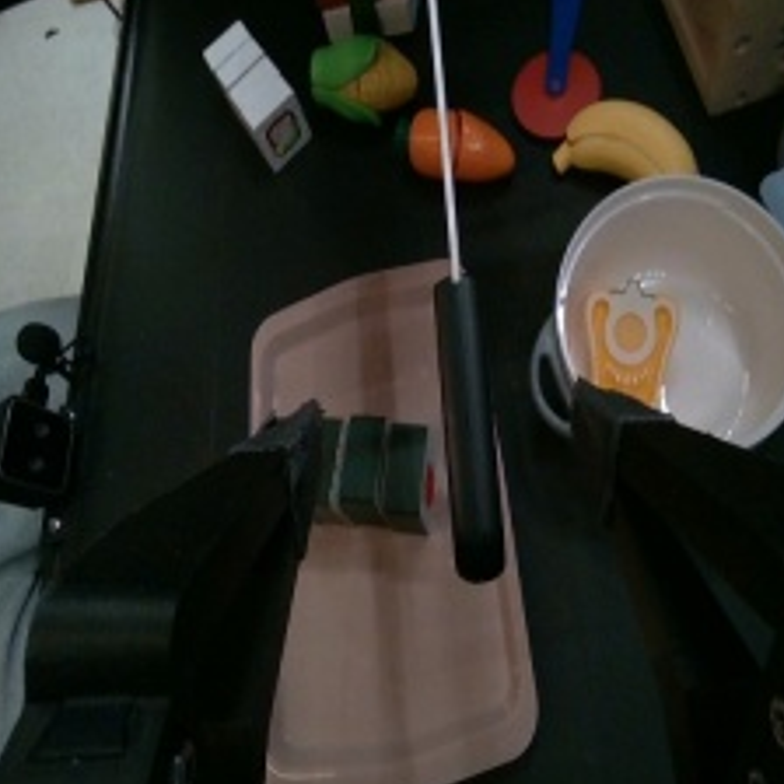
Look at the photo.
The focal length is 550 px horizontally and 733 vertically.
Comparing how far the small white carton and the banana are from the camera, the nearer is the banana.
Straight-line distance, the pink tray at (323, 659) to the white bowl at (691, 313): 10 in.
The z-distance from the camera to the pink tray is 12 in.
